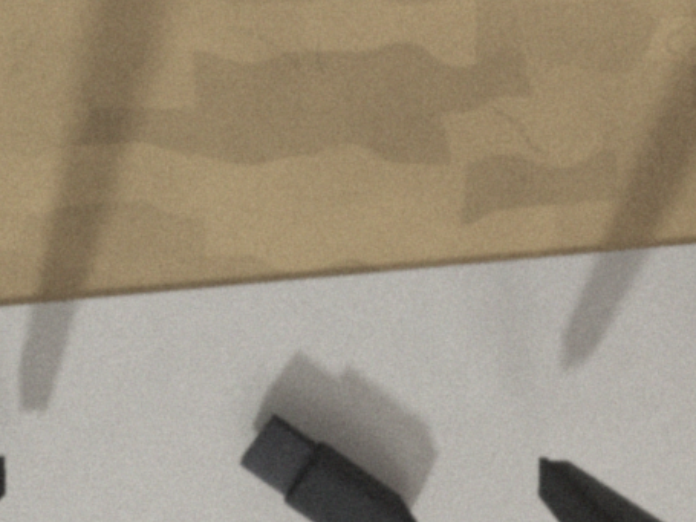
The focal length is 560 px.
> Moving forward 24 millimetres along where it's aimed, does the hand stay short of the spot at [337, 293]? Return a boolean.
False
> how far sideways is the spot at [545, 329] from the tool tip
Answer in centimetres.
Compared with the fingertips, the spot at [545, 329] sits off to the side by 6.0 centimetres right.
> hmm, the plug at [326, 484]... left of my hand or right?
Relative to the gripper, the plug at [326, 484] is on the right.
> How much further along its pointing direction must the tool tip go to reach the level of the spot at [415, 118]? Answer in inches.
The approach depth from the fingertips to the spot at [415, 118] is about 0.4 inches.
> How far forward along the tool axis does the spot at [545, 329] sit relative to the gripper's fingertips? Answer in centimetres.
Looking down the gripper's axis, the fingertips are behind the spot at [545, 329] by 1.2 centimetres.
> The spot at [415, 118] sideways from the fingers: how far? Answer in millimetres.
To line the gripper up with the spot at [415, 118], it needs to move 30 millimetres right.
